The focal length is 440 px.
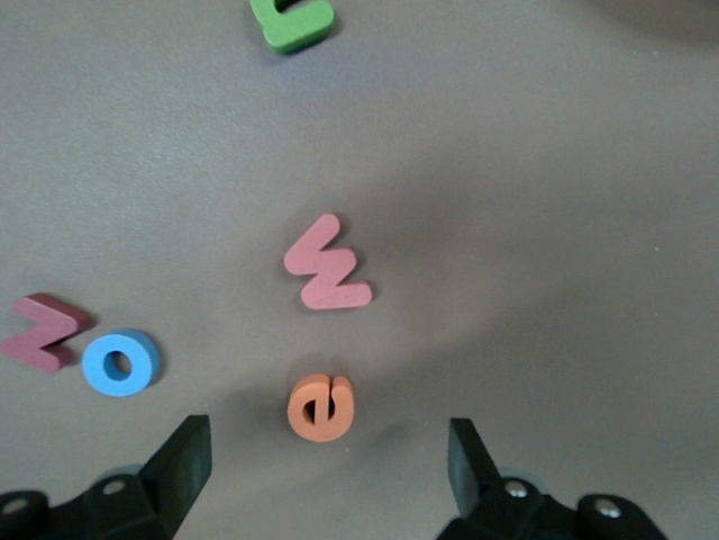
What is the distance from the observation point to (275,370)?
17.1 centimetres

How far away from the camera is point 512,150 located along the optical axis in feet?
0.521

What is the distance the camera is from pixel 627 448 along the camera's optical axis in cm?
18.5

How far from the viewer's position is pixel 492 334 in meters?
0.172

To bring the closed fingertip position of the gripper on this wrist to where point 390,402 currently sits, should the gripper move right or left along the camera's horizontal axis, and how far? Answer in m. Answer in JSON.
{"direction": "right", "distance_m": 0.022}

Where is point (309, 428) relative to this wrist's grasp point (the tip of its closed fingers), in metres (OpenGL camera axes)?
(-0.010, -0.001, -0.004)

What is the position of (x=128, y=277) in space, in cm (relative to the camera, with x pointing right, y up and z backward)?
(-8.7, -0.2, -16.1)

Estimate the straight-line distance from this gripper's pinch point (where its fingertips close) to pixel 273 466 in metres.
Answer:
0.036

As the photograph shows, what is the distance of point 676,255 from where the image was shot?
0.556 feet

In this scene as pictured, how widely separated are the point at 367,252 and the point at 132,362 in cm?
9.6

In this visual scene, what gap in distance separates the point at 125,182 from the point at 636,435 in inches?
8.98

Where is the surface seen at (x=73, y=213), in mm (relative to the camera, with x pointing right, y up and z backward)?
(-104, 21, -156)

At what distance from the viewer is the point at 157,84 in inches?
5.87

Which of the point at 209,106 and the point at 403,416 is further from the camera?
the point at 403,416

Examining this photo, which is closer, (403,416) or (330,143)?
(330,143)

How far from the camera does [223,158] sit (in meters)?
0.155

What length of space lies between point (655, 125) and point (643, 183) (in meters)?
0.021

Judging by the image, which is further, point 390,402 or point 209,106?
point 390,402

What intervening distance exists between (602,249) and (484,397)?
0.075 meters

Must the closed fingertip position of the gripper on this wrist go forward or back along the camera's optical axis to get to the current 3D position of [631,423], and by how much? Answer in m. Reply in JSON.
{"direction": "forward", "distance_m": 0.019}

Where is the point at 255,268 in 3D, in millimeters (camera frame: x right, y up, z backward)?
(-40, 1, -163)

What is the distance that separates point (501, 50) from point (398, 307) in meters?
0.100

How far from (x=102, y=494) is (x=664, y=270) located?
0.201 meters

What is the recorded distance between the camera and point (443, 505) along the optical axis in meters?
0.186

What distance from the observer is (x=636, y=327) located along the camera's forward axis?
0.573 feet
